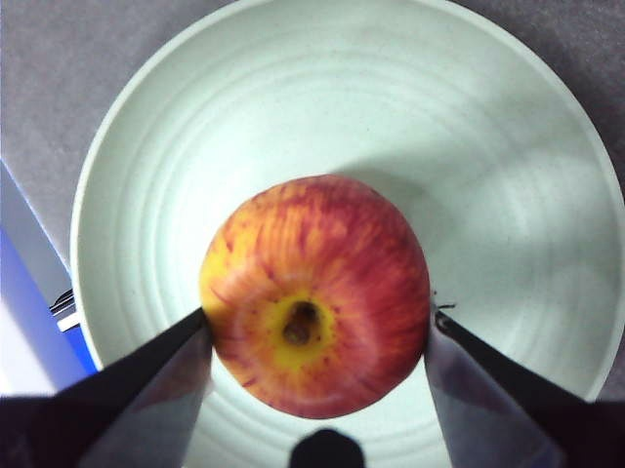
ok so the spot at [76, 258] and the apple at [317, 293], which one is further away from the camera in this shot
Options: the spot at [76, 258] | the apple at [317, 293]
the spot at [76, 258]
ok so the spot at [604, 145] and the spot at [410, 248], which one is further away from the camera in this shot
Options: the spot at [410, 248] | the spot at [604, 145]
the spot at [604, 145]
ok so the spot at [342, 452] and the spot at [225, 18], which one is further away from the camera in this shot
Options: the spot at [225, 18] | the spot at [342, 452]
the spot at [342, 452]
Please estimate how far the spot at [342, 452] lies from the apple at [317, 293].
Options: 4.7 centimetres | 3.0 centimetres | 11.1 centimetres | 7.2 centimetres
11.1 centimetres
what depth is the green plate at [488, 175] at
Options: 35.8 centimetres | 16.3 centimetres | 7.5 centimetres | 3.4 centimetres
16.3 centimetres
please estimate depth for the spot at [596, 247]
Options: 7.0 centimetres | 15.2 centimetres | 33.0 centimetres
15.2 centimetres
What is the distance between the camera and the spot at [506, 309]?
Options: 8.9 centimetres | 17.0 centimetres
17.0 centimetres
